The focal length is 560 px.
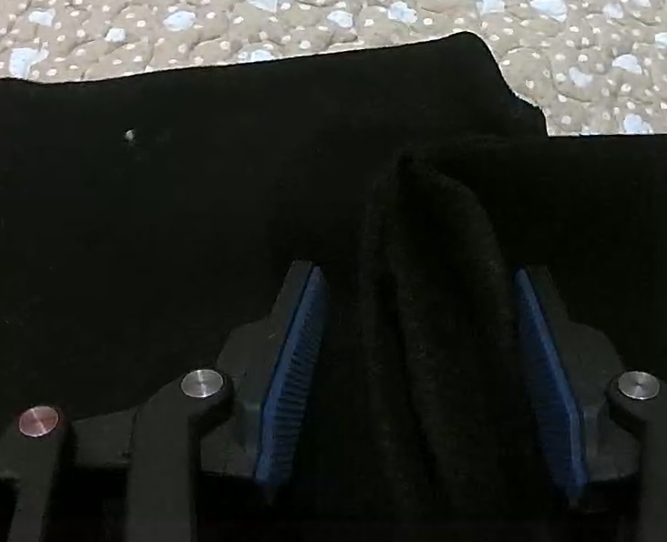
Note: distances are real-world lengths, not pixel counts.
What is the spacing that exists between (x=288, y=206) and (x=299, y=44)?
82mm

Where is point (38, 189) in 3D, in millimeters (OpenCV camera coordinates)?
(-77, -17, 131)

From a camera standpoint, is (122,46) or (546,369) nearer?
(546,369)

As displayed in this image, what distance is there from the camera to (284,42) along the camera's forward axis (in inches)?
7.16

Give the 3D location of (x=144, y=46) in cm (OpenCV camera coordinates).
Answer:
(-6.9, -7.5, 17.9)

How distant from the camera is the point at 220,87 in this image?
0.143 m

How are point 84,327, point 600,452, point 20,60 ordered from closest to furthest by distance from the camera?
point 600,452
point 84,327
point 20,60

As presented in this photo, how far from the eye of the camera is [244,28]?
0.184 metres

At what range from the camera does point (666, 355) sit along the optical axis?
12.2cm

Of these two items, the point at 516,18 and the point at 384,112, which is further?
the point at 516,18

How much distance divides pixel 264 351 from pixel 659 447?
0.062 meters

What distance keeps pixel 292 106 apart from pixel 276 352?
0.073 metres

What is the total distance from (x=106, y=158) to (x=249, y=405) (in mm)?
81

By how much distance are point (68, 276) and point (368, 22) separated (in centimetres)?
13.4

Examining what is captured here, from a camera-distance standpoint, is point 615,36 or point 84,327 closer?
point 84,327

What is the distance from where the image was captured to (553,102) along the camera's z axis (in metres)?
0.172

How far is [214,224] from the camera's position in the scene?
12.6 cm

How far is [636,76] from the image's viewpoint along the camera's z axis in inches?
7.14

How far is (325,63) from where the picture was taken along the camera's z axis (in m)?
0.150

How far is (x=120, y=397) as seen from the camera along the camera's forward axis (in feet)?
0.376

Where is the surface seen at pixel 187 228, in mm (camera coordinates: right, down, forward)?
(-34, -9, 126)

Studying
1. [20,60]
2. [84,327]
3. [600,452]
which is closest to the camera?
[600,452]
